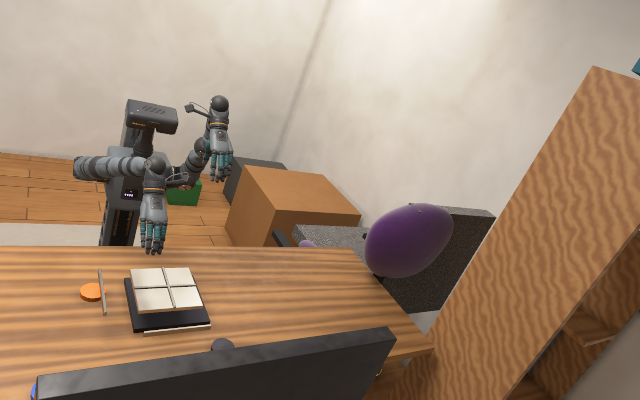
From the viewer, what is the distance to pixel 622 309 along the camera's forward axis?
1.70 m

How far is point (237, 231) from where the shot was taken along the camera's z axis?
3.04 m

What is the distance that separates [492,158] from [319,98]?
179.3cm

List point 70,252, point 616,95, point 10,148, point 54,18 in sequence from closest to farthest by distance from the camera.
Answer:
point 616,95 < point 70,252 < point 54,18 < point 10,148

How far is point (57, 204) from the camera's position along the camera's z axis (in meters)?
2.78

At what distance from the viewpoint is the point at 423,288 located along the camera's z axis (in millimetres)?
2073

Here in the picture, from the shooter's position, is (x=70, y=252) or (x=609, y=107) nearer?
(x=609, y=107)

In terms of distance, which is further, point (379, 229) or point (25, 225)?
point (25, 225)

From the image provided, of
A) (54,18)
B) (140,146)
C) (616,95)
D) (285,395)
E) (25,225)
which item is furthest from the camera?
(54,18)

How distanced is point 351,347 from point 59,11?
10.189 feet

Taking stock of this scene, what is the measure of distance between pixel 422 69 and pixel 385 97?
1.143ft

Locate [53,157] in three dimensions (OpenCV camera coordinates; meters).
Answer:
(-2.046, -0.326, 3.244)

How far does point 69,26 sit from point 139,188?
188.9cm

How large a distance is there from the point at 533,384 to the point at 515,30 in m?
1.75

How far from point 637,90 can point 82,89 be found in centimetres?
328.6

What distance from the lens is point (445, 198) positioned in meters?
2.48

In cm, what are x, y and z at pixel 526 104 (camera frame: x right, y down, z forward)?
(103.5, -47.9, 211.7)

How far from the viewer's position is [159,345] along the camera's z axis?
3.862ft

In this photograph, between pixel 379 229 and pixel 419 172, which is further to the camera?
pixel 419 172

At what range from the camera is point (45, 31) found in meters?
2.81

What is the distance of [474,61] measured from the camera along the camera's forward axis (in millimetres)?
2384

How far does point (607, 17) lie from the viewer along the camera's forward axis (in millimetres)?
1843

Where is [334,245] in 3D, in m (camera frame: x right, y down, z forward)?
(0.084, 0.264, 2.447)
